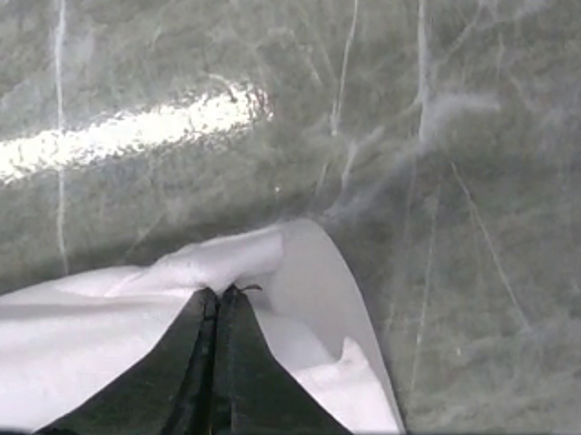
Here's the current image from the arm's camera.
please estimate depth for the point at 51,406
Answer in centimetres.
27 cm
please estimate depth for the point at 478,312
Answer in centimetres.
22 cm
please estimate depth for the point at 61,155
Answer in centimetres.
24 cm
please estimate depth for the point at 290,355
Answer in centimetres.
24 cm
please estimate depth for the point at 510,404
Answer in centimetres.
23 cm
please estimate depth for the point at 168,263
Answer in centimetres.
23 cm
